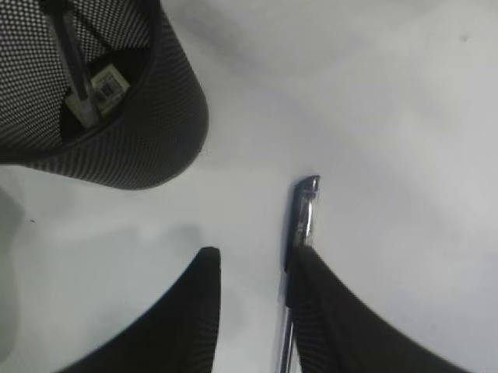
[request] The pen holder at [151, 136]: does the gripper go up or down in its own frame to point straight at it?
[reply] Up
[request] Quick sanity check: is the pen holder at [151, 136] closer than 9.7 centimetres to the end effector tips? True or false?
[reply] True
